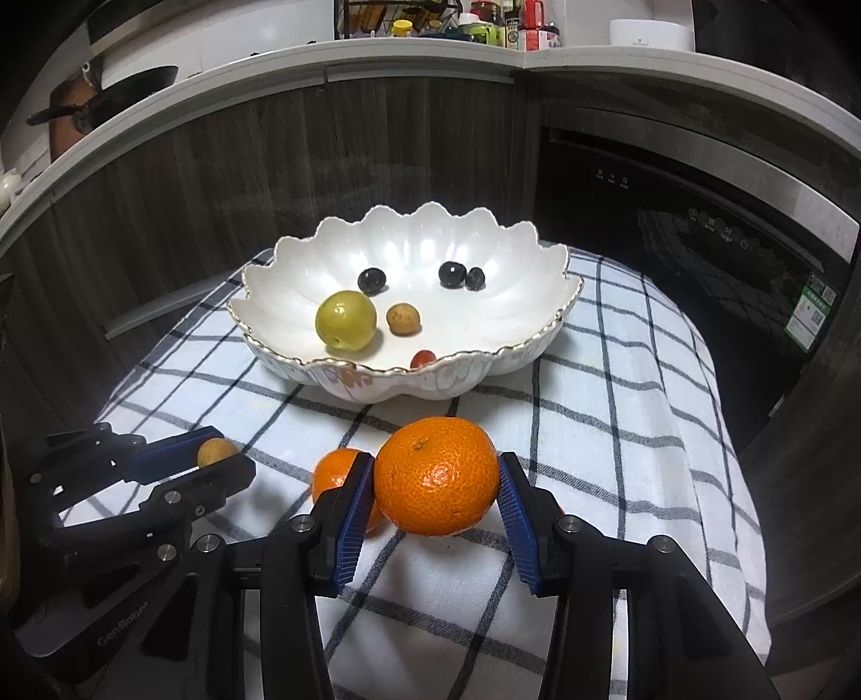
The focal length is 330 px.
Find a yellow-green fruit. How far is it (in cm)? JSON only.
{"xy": [345, 322], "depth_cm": 23.3}
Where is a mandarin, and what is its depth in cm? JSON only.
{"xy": [437, 467], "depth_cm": 10.0}
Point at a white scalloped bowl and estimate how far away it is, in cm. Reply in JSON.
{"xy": [498, 329], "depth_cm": 27.8}
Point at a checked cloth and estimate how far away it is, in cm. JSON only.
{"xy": [614, 421], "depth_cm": 20.7}
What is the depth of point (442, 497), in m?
0.096
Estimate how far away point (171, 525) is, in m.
0.078
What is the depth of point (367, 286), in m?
0.315
